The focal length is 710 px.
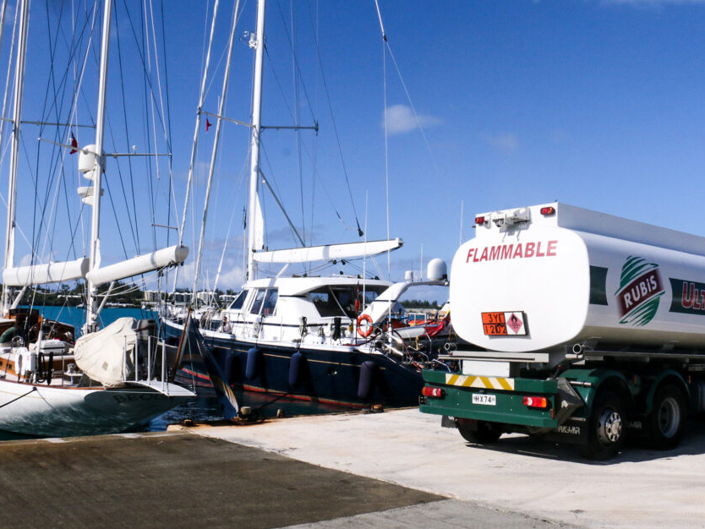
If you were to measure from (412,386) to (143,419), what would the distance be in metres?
7.04

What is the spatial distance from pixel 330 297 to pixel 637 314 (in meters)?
13.5

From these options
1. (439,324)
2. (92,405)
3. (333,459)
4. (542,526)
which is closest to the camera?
(542,526)

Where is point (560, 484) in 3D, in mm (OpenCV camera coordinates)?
(2308, 2453, 7956)

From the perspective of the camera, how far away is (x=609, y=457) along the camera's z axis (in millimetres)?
9514

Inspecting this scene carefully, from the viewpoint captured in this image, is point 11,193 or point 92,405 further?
point 11,193

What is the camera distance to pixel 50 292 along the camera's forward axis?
1695 cm

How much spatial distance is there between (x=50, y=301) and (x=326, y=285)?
8167 mm

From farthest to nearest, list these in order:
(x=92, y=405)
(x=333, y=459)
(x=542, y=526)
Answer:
(x=92, y=405) → (x=333, y=459) → (x=542, y=526)

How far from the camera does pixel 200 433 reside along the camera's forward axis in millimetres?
10380

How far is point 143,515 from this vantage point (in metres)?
6.01

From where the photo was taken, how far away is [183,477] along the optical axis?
7.50 metres

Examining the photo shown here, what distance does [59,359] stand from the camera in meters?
15.5

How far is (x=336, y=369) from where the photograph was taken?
19.2 meters

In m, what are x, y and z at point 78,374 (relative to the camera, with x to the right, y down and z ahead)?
(-5.59, 2.25, 14.28)

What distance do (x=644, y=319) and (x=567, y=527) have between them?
440 cm

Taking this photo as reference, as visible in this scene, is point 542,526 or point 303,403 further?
point 303,403

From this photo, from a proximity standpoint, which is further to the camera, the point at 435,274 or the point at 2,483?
the point at 435,274

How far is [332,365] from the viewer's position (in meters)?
19.2

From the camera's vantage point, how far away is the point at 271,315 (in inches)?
885

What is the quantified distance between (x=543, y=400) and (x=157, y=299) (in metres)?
8.88

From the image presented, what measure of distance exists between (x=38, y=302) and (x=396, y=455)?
1248cm

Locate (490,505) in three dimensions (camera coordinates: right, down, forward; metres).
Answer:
(1.32, 2.31, 6.82)
